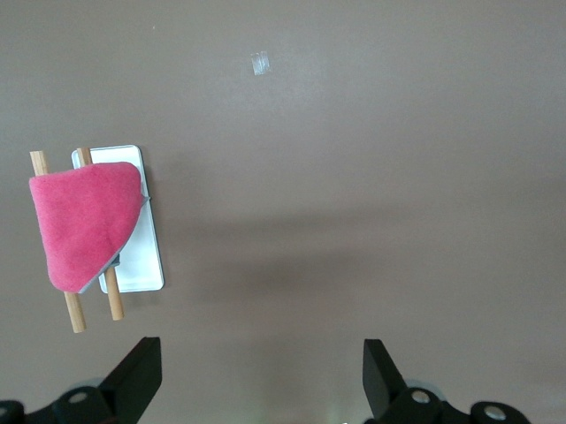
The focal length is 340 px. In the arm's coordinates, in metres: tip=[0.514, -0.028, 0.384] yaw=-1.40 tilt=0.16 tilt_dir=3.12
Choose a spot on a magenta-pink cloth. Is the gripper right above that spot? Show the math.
Magenta-pink cloth: pixel (84, 222)
Going straight down, the gripper lands at: (286, 194)
Offset right in the image ≈ -0.258 m
Offset up in the image ≈ -0.010 m
Image right, in the arm's axes = (cos(yaw), sin(yaw)) = (cos(-1.40), sin(-1.40)) = (0.170, -0.985)
Image up, in the arm's axes = (-sin(yaw), cos(yaw)) = (0.985, 0.170)
Move = offset right × image right + offset up × image up = -0.258 × (0.170, -0.985) + (-0.010) × (0.985, 0.170) = (-0.054, 0.252) m
Goal = tip + move = (0.514, -0.028) + (-0.054, 0.252) = (0.460, 0.224) m
Distance to move = √((-0.054)² + 0.252²) = 0.258 m
Lined up (within 0.02 m)? 0.258 ≥ 0.02, so no
